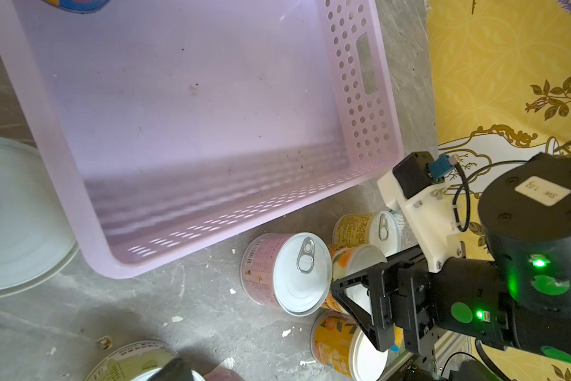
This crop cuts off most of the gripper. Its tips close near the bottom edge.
> The lavender perforated plastic basket near (208, 105) sideways from the fingers: how far?
110 mm left
> As the gripper's camera sees it, which way, up or down, to aim at the lavender perforated plastic basket near (208, 105)?
up
> Along the direction of approach, how far does the lavender perforated plastic basket near (208, 105) lie ahead of the tips?
230 mm
